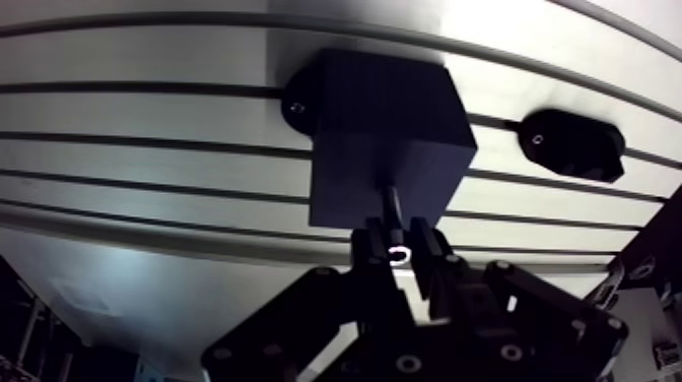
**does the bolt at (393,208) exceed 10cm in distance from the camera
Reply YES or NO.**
YES

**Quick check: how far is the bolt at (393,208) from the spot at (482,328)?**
9.6cm

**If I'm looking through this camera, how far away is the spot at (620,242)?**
36.3cm

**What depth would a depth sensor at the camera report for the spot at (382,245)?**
15.1cm

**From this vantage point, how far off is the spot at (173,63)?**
21.9cm

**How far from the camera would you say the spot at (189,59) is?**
21.7cm

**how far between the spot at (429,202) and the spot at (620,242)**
33.9cm

